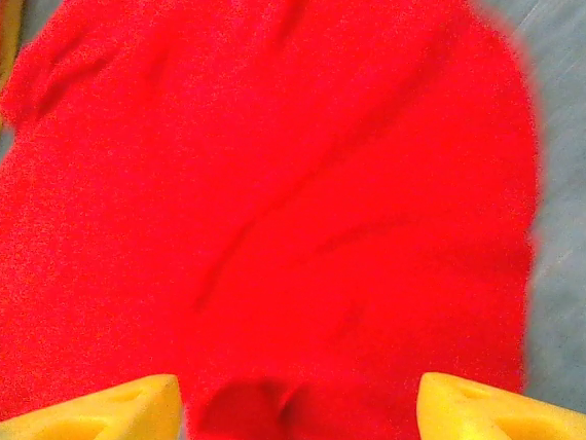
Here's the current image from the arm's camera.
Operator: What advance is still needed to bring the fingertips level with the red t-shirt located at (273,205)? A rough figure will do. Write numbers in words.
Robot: Five inches
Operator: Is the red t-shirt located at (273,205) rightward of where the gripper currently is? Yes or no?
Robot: No
